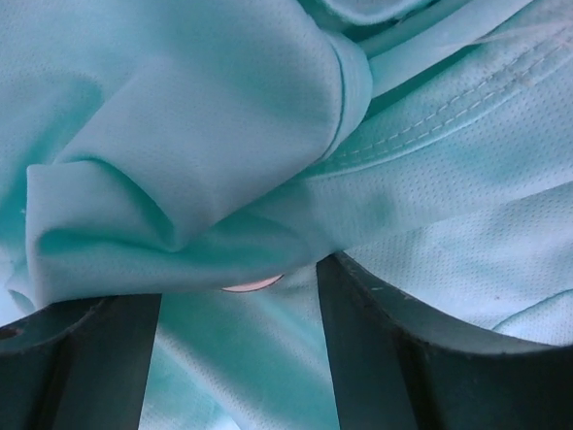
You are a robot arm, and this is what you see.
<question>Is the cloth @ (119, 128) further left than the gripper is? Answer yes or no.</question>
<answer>Yes.</answer>
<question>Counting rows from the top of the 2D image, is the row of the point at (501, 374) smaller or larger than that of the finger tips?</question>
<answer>Larger.</answer>
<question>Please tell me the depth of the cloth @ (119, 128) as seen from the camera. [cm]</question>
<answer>~10 centimeters.</answer>
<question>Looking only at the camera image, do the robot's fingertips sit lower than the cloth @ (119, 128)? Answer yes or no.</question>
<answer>Yes.</answer>
